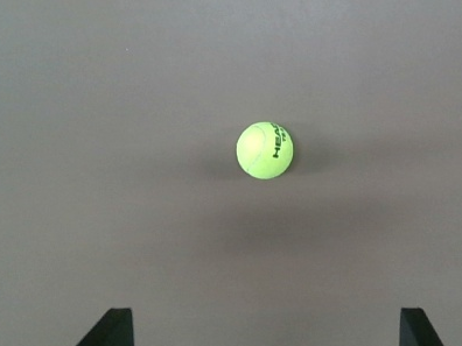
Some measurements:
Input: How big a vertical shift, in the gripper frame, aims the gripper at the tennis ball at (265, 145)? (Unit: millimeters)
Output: Up by 32 millimeters
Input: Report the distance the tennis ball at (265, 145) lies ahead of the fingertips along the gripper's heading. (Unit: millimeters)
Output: 343 millimeters
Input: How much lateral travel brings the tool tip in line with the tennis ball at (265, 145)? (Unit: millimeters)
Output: Left by 25 millimeters
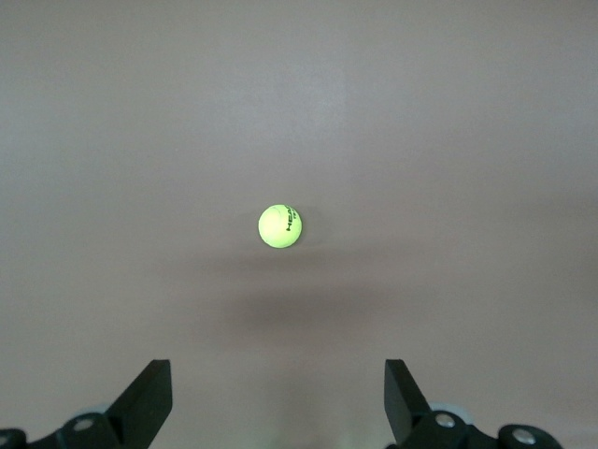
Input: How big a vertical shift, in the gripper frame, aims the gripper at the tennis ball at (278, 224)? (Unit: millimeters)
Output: Up by 35 millimeters
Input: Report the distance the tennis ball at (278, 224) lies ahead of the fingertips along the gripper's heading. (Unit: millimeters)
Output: 373 millimeters
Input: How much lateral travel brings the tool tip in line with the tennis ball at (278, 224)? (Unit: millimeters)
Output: Left by 24 millimeters
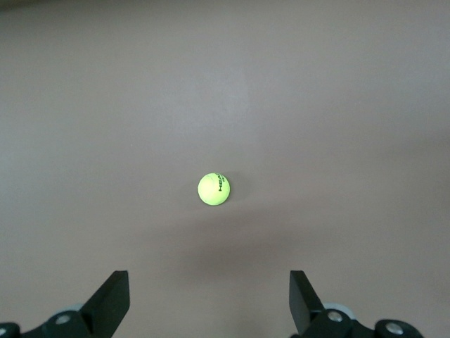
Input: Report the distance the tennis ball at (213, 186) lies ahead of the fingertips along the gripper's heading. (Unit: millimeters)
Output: 374 millimeters
